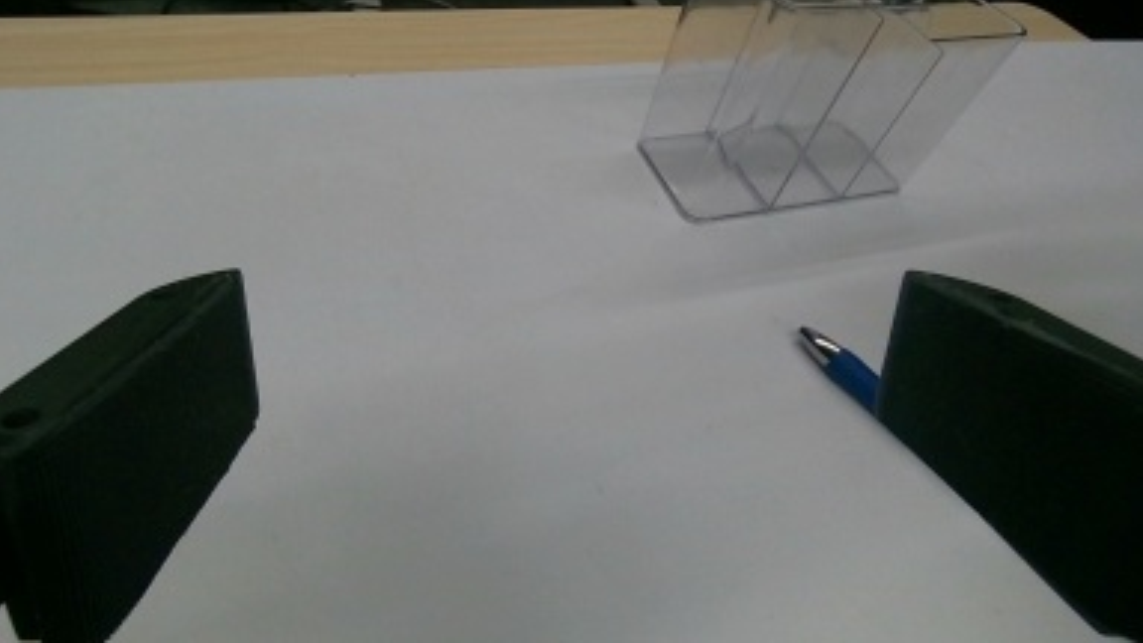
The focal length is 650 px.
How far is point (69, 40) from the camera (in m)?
0.345
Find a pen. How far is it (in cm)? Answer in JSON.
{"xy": [849, 373], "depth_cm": 23.6}
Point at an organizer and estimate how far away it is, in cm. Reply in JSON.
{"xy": [837, 52], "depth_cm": 23.0}
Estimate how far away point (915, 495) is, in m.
0.218
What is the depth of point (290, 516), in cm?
18.7
